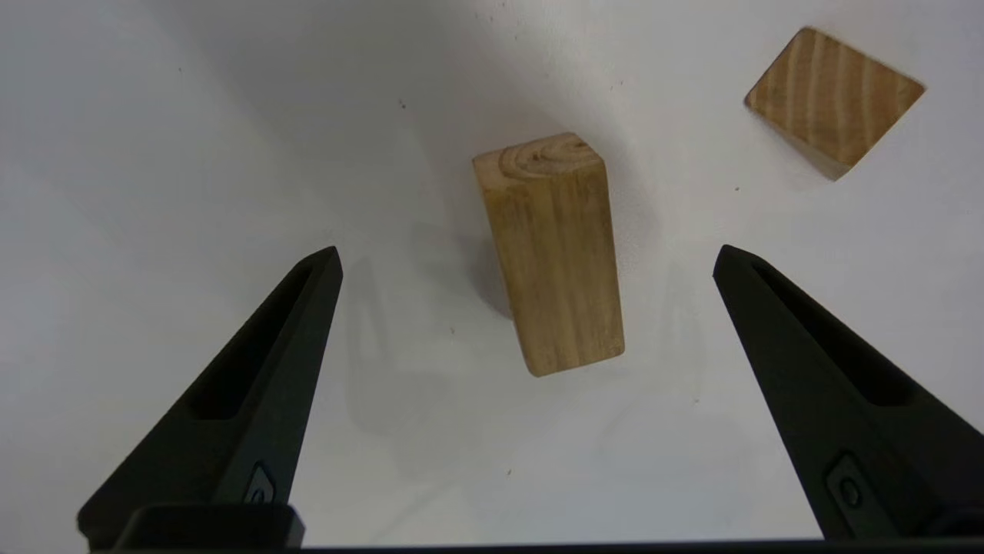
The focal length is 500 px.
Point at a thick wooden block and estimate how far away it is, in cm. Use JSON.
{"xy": [541, 178], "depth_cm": 11.2}
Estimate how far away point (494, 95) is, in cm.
13.1
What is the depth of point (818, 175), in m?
0.160
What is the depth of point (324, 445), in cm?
18.4
